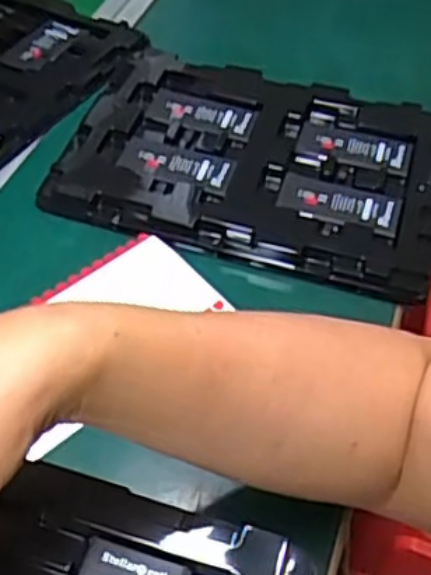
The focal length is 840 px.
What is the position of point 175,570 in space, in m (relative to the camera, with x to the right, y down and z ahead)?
(-0.017, 0.122, 0.354)

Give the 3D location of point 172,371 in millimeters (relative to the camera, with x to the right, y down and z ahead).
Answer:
(-17, 33, 325)

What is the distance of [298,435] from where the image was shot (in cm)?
36.6

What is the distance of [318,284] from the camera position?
0.578m

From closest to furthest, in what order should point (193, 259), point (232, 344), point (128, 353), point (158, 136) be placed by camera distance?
point (128, 353), point (232, 344), point (193, 259), point (158, 136)

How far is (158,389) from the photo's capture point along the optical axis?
32.6cm

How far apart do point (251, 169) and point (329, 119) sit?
0.096 metres

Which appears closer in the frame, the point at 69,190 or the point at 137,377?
the point at 137,377

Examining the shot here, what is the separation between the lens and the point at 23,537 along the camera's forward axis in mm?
370

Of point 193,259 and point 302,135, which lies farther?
point 302,135

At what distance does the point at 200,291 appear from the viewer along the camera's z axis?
556 millimetres

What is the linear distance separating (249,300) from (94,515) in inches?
9.88

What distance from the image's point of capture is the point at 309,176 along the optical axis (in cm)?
64.3

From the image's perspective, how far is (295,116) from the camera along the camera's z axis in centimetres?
69.6

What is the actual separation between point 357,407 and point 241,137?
0.340m

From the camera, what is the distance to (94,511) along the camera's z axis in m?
0.378

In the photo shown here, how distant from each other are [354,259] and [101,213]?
0.580 ft

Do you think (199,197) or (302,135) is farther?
(302,135)

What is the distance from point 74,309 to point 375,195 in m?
0.368

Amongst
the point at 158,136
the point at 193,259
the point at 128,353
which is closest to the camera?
the point at 128,353

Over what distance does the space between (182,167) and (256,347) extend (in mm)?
306

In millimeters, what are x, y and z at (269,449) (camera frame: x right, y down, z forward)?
(23, 71, 365)

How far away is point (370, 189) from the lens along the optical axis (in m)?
0.638
